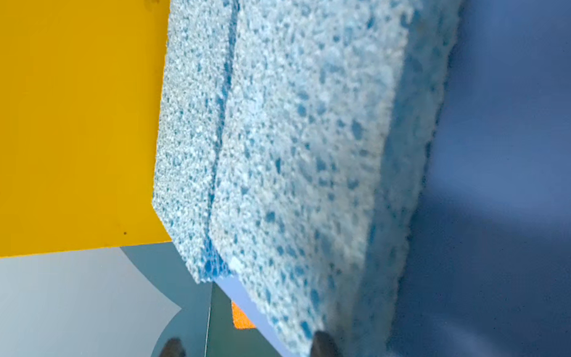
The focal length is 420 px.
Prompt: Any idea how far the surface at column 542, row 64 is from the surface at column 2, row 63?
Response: 20.3 centimetres

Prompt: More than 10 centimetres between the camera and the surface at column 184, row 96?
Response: yes

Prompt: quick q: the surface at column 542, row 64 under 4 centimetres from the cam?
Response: no

